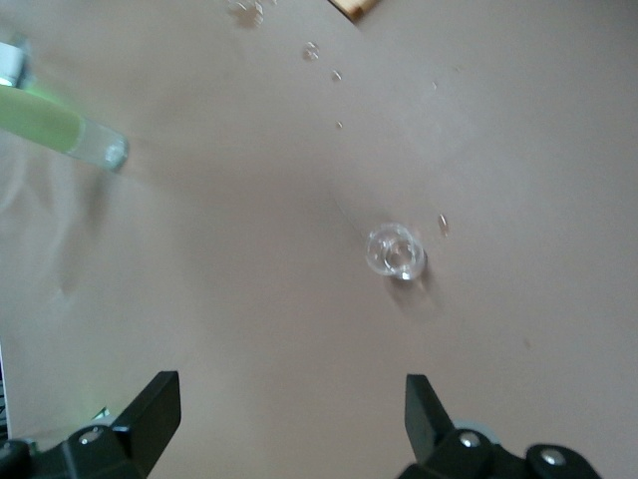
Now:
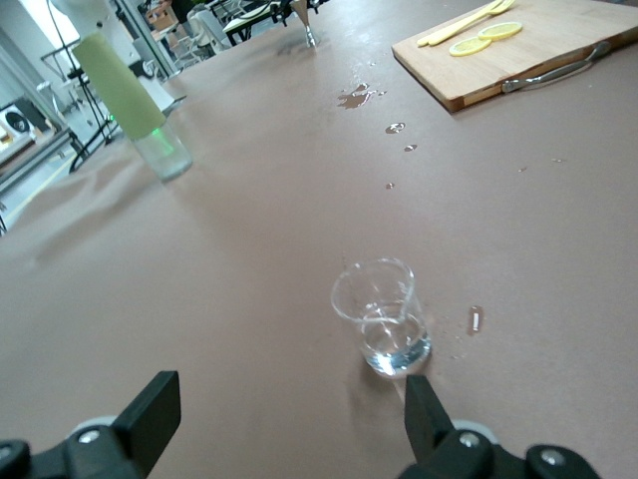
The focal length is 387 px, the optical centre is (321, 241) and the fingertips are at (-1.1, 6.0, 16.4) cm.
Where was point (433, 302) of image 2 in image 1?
[414, 221]
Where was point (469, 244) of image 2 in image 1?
[421, 168]
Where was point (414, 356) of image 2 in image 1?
[417, 261]
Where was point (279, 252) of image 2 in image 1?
[284, 213]
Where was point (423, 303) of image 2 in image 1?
[409, 226]
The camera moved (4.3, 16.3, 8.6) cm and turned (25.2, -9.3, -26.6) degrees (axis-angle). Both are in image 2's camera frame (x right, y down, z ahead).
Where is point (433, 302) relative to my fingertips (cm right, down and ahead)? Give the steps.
In image 1: (414, 221)
Lens distortion: small
Corrected for the turn = (414, 221) rotated by (-25.2, 9.3, 26.6) degrees = (452, 467)
Disparity in y = 467 - 302 = 165 px
Pixels from centre = 467 - 241 = 226 px
Depth = (focal length * move down - pixels from centre * move ahead) / disparity = (387 * 16.3 - 226 * 8.6) / 165 = (6308.1 - 1943.6) / 165 = 4364.5 / 165 = 26.5 cm
Right of the camera = (x - centre x) * depth / focal length = (433 - 321) * 26.5 / 387 = 7.7 cm
Down from the camera = (y - centre y) * depth / focal length = (302 - 241) * 26.5 / 387 = 4.2 cm
From the fingertips = (right, down, depth) - fingertips = (7.7, 4.2, 26.5) - (-1.1, 6.0, 16.4) = (8.8, -1.8, 10.1) cm
Would the fingertips close on that exact spot? no
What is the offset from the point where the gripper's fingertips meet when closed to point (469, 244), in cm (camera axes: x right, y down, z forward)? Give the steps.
In image 1: (421, 168)
Lens distortion: small
Corrected for the turn = (421, 168) rotated by (-25.2, 9.3, 26.6) degrees = (479, 411)
Disparity in y = 411 - 244 = 167 px
Pixels from centre = 411 - 241 = 170 px
Depth = (focal length * move down - pixels from centre * move ahead) / disparity = (387 * 16.3 - 170 * 8.6) / 167 = (6308.1 - 1462) / 167 = 4846.1 / 167 = 29.0 cm
Right of the camera = (x - centre x) * depth / focal length = (469 - 321) * 29.0 / 387 = 11.1 cm
Down from the camera = (y - centre y) * depth / focal length = (244 - 241) * 29.0 / 387 = 0.2 cm
From the fingertips = (right, down, depth) - fingertips = (11.1, 0.2, 29.0) - (-1.1, 6.0, 16.4) = (12.2, -5.8, 12.6) cm
Would the fingertips close on that exact spot? no
